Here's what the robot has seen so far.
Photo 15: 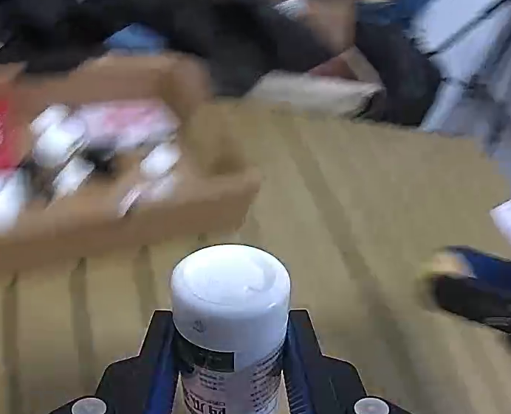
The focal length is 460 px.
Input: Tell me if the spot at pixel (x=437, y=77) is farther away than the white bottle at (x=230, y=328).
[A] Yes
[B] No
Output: [A] Yes
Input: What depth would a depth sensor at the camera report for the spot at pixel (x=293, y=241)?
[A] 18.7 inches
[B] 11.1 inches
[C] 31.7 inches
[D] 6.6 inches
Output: [A] 18.7 inches
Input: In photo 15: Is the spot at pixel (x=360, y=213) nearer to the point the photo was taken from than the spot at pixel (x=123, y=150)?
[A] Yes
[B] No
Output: [B] No
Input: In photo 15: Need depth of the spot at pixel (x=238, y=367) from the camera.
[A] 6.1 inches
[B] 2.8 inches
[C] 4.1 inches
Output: [C] 4.1 inches
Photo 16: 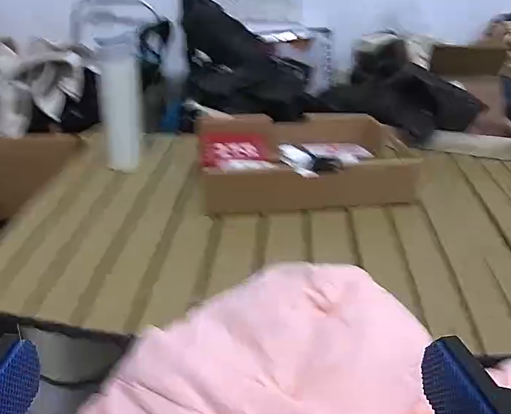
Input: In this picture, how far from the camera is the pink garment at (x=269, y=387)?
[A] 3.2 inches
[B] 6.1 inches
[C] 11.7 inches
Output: [C] 11.7 inches
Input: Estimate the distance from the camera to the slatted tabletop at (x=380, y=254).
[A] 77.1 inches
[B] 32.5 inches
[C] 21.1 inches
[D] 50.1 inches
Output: [C] 21.1 inches
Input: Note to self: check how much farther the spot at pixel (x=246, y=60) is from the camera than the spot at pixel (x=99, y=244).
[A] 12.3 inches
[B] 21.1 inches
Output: [B] 21.1 inches
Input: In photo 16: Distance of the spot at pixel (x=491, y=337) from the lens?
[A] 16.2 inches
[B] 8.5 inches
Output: [A] 16.2 inches
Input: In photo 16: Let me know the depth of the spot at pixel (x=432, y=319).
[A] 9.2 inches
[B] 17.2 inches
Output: [B] 17.2 inches
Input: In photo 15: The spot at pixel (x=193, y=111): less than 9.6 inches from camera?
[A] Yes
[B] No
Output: [B] No
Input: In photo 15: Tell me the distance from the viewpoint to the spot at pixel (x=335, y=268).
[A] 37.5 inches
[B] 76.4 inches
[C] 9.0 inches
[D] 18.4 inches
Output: [D] 18.4 inches
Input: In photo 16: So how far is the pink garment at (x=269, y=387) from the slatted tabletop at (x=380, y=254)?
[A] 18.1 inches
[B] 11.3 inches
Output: [B] 11.3 inches
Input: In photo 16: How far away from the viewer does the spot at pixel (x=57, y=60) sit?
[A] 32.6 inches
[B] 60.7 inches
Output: [A] 32.6 inches
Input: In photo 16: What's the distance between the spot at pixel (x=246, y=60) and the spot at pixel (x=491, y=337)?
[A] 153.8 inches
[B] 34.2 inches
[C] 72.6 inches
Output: [B] 34.2 inches
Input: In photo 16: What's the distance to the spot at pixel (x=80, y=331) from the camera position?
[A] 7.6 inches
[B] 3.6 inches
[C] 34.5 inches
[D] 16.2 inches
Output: [D] 16.2 inches
